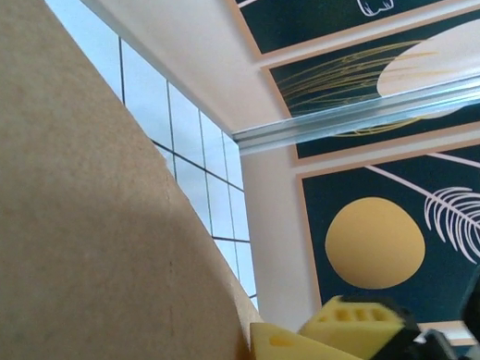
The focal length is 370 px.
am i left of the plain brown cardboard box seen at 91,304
No.

